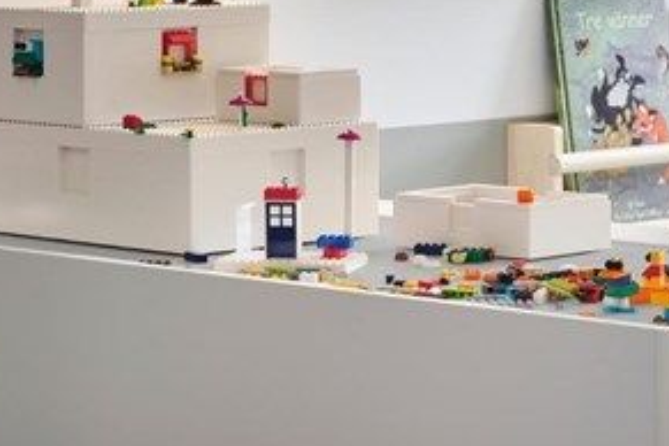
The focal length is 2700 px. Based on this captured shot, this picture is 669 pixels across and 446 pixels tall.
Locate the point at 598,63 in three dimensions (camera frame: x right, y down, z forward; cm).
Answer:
(38, -23, 386)

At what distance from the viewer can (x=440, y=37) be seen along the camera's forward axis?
3.72 meters

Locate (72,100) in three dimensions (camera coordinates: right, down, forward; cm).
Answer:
(-29, -14, 301)

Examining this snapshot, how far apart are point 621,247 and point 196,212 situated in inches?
18.6

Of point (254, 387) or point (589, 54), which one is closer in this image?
point (254, 387)

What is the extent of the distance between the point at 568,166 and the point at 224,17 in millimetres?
766

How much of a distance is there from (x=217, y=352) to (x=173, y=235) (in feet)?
0.73

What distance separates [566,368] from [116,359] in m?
0.62

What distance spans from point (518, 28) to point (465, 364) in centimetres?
138

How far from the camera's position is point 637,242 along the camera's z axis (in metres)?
3.00

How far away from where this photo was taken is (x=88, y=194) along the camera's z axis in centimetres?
299

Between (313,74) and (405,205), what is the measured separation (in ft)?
0.65

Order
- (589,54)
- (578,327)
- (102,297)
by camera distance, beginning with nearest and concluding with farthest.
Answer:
(578,327) < (102,297) < (589,54)

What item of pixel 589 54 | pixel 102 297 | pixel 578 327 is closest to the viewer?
pixel 578 327

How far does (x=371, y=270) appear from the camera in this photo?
9.21ft

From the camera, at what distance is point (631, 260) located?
2.85m

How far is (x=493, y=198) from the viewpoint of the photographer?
2953 millimetres

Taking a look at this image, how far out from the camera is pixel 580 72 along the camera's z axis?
3831 millimetres

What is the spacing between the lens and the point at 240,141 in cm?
295

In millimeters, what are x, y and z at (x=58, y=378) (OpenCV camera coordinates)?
(-295, 167, 2917)

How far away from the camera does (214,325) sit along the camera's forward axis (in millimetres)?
2722

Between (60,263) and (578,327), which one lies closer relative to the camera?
(578,327)
